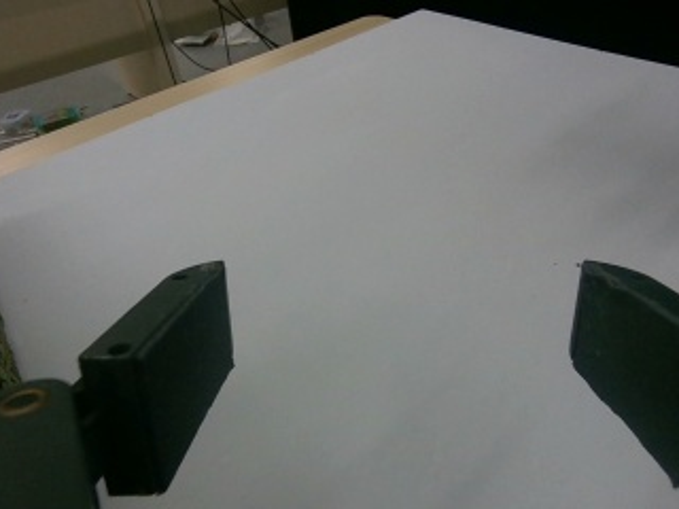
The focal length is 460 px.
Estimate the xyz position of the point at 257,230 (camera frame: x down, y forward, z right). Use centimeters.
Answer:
(-1.6, 30.5, -5.3)

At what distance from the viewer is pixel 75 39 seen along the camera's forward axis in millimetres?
1396

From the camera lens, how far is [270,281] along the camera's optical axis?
0.271 meters

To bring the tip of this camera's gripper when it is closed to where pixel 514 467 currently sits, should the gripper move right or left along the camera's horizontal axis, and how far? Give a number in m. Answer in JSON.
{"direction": "right", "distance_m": 0.055}

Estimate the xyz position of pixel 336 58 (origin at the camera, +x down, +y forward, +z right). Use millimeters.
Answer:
(-219, 513, -3)

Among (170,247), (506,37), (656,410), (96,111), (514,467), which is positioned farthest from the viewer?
(96,111)

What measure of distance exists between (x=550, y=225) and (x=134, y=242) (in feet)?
0.879

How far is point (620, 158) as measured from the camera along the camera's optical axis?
0.335 metres

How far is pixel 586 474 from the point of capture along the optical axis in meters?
0.178

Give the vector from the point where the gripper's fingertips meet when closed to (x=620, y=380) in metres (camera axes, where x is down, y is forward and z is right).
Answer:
(0.016, -0.031, 0.036)

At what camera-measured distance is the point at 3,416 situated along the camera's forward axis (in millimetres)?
62

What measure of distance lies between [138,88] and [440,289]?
1.990m

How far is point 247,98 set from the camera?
453 millimetres

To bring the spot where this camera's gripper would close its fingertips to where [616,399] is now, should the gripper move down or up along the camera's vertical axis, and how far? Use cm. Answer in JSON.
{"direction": "down", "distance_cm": 2.0}

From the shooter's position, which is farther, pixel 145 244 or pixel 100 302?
pixel 145 244

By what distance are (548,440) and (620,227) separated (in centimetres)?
16.0

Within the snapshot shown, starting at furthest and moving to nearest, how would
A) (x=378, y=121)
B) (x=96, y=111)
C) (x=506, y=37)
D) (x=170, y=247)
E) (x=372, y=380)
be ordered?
(x=96, y=111) > (x=506, y=37) > (x=378, y=121) > (x=170, y=247) > (x=372, y=380)

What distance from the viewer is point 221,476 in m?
0.191

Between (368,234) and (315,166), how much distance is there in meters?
0.090

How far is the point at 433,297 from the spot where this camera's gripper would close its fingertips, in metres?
0.144

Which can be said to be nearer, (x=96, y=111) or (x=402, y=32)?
(x=402, y=32)

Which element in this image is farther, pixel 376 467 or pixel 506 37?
pixel 506 37

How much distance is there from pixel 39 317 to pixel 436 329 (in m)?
0.219

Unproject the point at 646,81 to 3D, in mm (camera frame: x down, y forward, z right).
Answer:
(-165, 420, 292)

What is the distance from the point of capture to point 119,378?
0.068m

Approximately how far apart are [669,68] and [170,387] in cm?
54.5

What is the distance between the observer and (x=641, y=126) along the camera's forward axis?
0.364 metres
